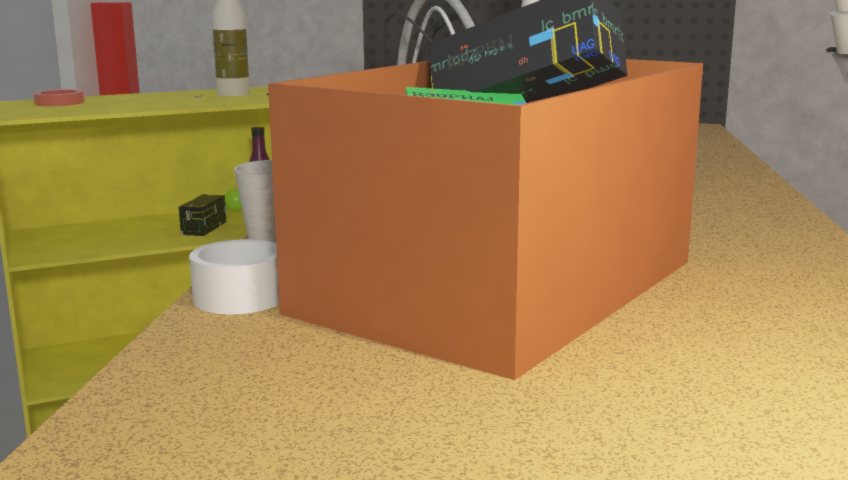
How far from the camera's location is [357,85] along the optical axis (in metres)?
0.933

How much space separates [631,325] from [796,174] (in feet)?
11.560

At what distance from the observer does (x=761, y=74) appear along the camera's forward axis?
4.015 meters

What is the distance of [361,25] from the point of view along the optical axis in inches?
181.62

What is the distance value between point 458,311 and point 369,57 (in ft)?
4.349

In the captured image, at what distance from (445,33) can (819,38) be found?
2.529m

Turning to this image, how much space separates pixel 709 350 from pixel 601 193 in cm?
16.4

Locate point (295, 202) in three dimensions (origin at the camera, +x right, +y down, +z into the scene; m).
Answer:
(-0.117, -0.034, 0.853)

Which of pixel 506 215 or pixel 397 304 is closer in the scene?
pixel 506 215

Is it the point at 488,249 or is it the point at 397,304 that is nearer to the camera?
the point at 488,249

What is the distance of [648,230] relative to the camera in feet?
3.077

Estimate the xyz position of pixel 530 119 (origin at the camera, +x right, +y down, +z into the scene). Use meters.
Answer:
(0.080, -0.091, 0.707)

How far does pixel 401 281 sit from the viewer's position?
80.0cm

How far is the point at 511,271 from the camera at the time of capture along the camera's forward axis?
731mm

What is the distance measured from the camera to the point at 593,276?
2.778 ft

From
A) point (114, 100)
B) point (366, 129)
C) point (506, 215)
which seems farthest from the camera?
point (114, 100)

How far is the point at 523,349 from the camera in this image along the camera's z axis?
29.84 inches

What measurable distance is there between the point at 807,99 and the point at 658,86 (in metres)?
3.409

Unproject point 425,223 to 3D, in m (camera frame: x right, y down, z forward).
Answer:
(0.001, -0.014, 0.770)

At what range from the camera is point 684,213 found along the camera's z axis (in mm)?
1015

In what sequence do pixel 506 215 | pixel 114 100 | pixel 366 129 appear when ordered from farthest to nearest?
pixel 114 100 → pixel 366 129 → pixel 506 215

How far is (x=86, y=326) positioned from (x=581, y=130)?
1.842m
